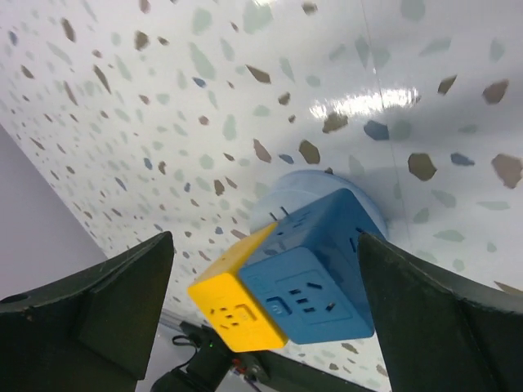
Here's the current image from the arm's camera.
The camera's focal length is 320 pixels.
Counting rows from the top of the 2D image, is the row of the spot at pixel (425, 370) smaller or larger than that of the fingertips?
Larger.

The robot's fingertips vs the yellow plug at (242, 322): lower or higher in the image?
Higher.

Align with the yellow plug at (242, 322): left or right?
Left.

